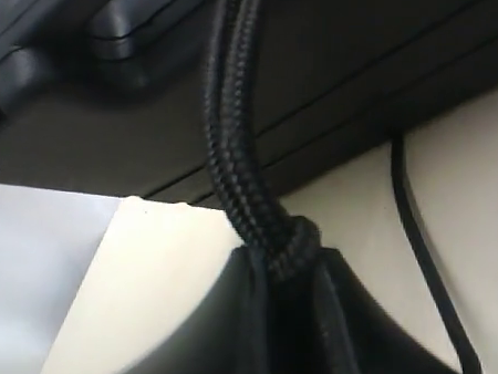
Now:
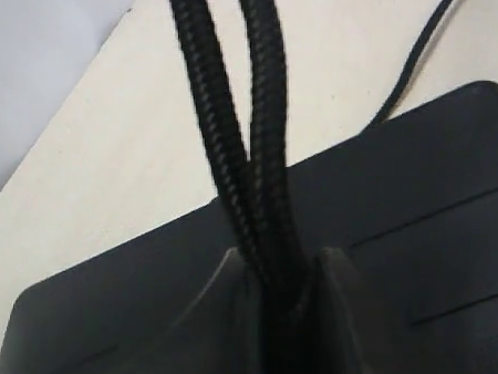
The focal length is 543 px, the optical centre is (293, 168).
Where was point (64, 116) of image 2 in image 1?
hidden
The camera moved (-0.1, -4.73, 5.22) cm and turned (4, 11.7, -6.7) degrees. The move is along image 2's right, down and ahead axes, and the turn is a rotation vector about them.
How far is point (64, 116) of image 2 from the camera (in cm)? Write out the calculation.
Match in image 1: hidden, so can't triangulate
Estimated depth ≈ 54.0 cm
